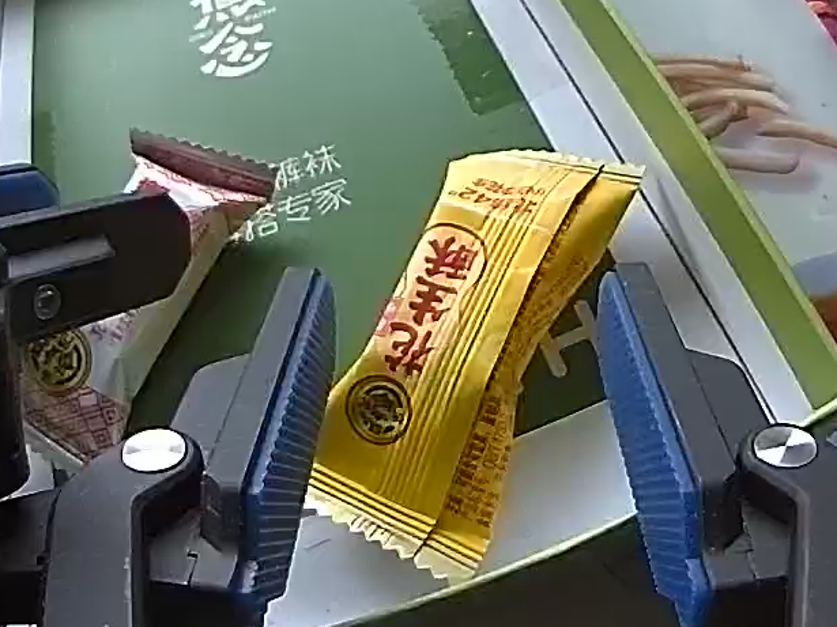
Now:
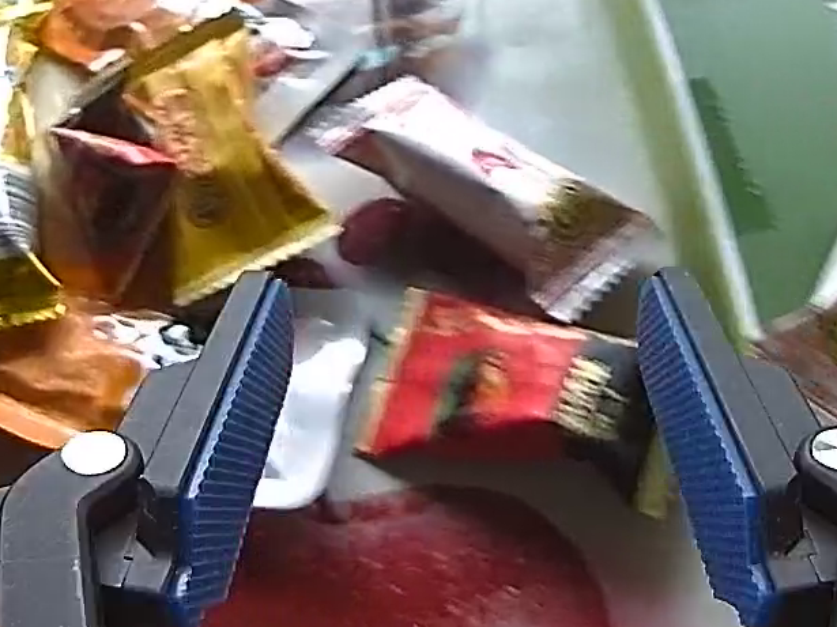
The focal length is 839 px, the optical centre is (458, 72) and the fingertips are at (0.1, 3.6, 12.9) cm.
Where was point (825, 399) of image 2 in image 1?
[47, 426]
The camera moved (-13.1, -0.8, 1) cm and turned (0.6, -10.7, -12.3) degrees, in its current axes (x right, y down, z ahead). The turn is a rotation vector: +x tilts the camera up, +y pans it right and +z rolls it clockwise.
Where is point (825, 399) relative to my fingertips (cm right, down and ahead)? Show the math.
Same point in image 1: (47, 426)
Lens distortion: too large to triangulate
Depth by eye ≈ 13.5 cm
Right of the camera ≈ 6.7 cm
Down from the camera ≈ 6.0 cm
From the fingertips = (right, down, depth) − fingertips = (6.7, 6.0, 13.5) − (0.1, 3.6, 12.9) = (6.6, 2.4, 0.6) cm
Would the fingertips close on that exact spot? no
